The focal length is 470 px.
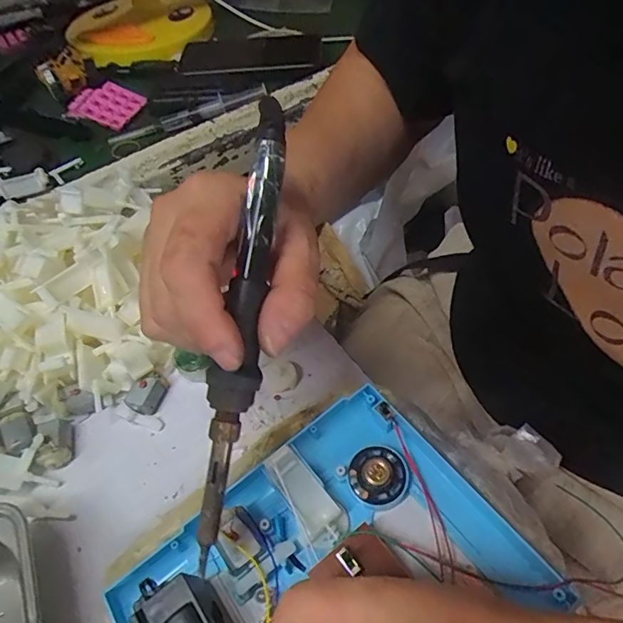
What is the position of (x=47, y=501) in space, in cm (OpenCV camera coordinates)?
(-15.7, 11.3, 27.9)

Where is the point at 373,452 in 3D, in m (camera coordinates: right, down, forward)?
(0.032, 0.073, 0.244)

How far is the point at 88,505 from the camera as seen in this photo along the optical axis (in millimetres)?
278

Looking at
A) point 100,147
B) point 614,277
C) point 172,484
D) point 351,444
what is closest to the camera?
point 614,277

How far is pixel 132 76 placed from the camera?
22.53 inches

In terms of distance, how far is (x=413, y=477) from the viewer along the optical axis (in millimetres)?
236

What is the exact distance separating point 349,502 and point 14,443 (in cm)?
20.8

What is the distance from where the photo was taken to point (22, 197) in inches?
17.39

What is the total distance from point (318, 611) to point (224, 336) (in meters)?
0.104

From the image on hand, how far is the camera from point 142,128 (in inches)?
19.88

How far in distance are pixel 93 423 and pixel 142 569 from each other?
0.404 ft

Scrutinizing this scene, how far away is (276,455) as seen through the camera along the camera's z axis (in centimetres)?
23.1

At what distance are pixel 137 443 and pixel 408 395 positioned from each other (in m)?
0.198

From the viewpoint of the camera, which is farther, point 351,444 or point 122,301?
point 122,301

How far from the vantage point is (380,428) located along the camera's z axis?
254 millimetres

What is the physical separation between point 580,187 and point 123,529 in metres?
0.287

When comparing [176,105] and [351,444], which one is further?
[176,105]

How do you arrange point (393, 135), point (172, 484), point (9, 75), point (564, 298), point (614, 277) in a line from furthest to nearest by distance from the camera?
point (9, 75) > point (393, 135) > point (172, 484) > point (564, 298) > point (614, 277)

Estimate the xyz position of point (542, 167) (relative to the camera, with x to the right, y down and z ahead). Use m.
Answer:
(0.092, -0.057, 0.187)

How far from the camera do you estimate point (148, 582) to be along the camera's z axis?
210 millimetres

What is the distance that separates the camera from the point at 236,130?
47.4cm

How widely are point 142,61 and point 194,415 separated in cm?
50.8
